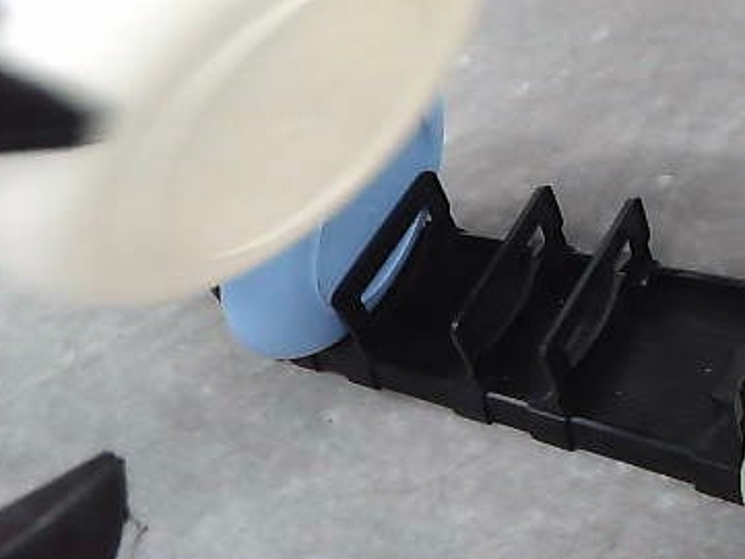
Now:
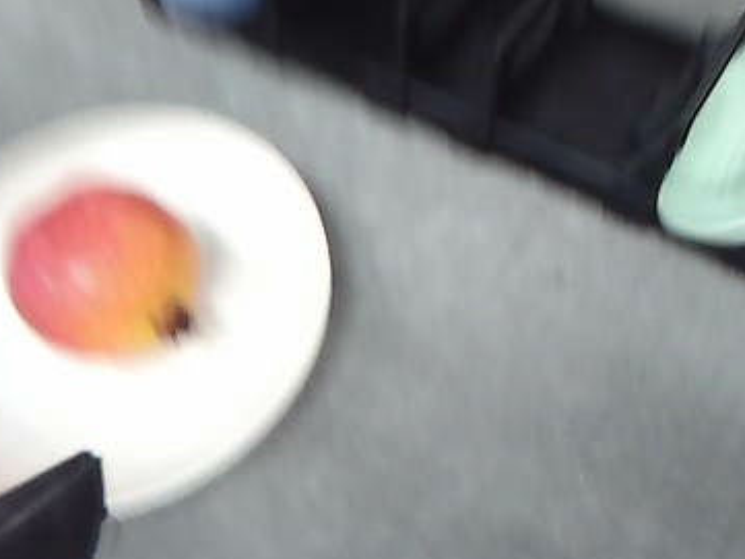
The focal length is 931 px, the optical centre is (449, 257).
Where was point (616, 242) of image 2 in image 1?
[714, 519]
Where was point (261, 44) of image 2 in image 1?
[357, 373]
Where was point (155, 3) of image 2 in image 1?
hidden
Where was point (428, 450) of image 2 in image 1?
out of view
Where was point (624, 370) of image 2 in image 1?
out of view
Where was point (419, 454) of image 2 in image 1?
out of view
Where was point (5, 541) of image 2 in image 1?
on the gripper
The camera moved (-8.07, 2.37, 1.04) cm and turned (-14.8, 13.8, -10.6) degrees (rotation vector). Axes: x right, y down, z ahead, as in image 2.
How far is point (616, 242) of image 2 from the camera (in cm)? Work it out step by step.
In image 1: (714, 519)
Lens distortion: small
Corrected for the turn = (714, 519) rotated by (14.8, -13.8, 10.6) degrees = (450, 289)
Shift in x = 450 - 616 = -166 px
Pixels from centre = 450 - 449 = 1 px
Depth = (focal length * move right - pixels from centre * move ahead) / shift = (931 * (-8.07) - 1 * 1.04) / (-166) = (-7513.17 - 1.04) / (-166) = -7514.21 / (-166) = 45.3 cm
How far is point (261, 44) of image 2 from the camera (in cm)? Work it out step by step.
In image 1: (357, 373)
Lens distortion: small
Corrected for the turn = (357, 373) rotated by (14.8, -13.8, 10.6) degrees = (121, 89)
Shift in x = 121 - 261 = -140 px
Pixels from centre = 121 - 449 = -328 px
Depth = (focal length * move right - pixels from centre * move ahead) / shift = (931 * (-8.07) - (-328) * 1.04) / (-140) = (-7513.17 - (-341.12)) / (-140) = -7172.05 / (-140) = 51.2 cm
